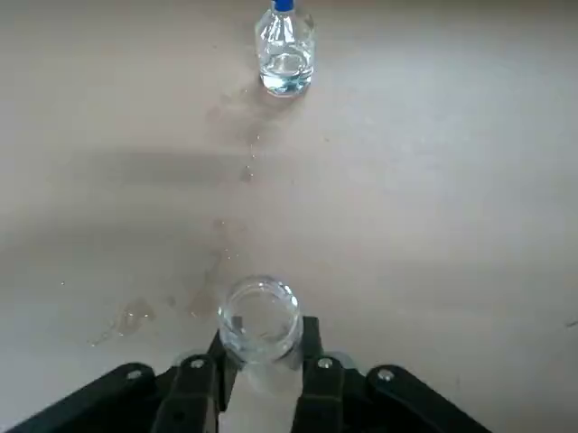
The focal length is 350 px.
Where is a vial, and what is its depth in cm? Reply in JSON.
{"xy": [260, 317], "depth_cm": 12.8}
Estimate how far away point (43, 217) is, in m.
0.325
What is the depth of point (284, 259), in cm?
30.1
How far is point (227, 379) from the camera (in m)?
0.122
